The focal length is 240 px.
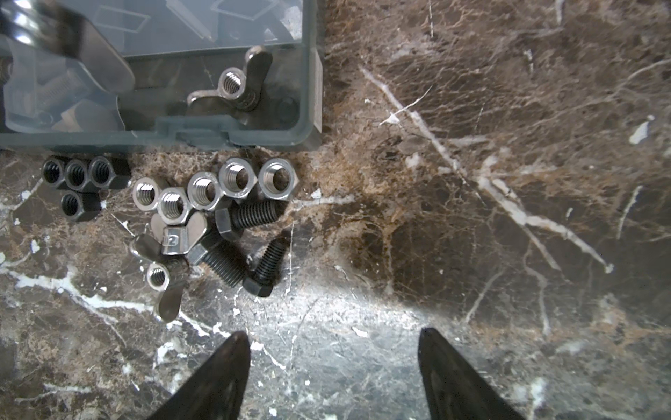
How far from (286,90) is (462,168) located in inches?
4.56

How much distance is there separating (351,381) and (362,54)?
19.1 centimetres

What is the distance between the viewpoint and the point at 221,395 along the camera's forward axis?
0.238 ft

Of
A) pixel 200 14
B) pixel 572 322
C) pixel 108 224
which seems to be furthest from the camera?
pixel 108 224

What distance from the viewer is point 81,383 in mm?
188

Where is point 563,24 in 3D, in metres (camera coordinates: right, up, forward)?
(0.121, 0.091, 0.125)

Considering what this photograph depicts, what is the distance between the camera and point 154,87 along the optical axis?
0.16 metres

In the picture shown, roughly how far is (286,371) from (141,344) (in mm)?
114

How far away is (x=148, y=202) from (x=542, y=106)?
251mm

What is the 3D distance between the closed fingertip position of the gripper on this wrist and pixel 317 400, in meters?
0.09

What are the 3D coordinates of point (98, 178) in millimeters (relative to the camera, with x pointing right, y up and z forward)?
(-169, 20, 167)

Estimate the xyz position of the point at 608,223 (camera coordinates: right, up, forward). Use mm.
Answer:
(145, -8, 125)

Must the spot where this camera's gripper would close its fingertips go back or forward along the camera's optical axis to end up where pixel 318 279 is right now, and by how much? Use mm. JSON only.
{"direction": "forward", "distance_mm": 58}

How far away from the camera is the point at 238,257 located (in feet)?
0.52

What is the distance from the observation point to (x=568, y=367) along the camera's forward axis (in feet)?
0.43

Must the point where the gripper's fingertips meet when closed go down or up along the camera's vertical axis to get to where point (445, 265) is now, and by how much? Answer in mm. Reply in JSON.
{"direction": "up", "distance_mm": 19}

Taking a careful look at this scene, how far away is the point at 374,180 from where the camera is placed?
144mm

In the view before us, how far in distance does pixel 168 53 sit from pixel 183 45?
0.51 inches

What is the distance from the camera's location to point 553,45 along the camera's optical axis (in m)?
0.13

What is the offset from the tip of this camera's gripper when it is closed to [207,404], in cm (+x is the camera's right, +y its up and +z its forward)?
(-3.4, 0.0, -2.9)

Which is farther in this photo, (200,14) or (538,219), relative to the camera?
(200,14)

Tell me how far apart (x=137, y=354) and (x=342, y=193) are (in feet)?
0.63

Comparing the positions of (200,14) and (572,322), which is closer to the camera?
(572,322)

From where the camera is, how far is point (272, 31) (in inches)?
5.80

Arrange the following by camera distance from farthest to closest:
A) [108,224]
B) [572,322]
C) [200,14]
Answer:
[108,224] → [200,14] → [572,322]

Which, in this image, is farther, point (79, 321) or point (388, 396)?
point (79, 321)

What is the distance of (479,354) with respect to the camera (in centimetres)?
13.9
